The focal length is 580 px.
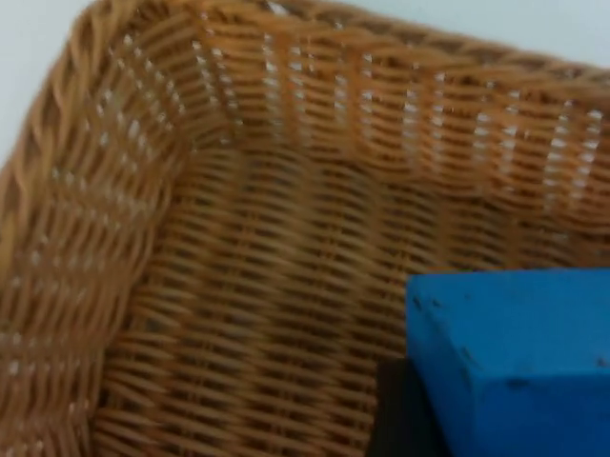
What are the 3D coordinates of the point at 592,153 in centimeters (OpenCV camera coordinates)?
(9.2, -2.8, 19.2)

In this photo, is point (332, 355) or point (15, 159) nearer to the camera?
point (15, 159)

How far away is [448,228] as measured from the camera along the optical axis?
21.2cm

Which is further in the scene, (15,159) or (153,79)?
(153,79)

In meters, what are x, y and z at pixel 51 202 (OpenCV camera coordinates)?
(-0.075, -0.011, 0.171)

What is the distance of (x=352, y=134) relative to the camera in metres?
0.212

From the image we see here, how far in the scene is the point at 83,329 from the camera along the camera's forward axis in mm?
186

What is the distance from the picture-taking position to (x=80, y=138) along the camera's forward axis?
18.0 cm

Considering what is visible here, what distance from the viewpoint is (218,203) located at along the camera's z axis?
0.214 meters

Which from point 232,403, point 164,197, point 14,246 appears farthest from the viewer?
point 164,197

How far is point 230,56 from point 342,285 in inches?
3.44

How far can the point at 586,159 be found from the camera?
0.194m

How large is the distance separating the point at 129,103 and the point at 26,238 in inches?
2.30

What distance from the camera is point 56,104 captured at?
6.81 inches

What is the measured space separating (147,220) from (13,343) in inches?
2.44

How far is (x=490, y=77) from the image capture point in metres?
0.182

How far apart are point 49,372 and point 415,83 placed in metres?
0.144
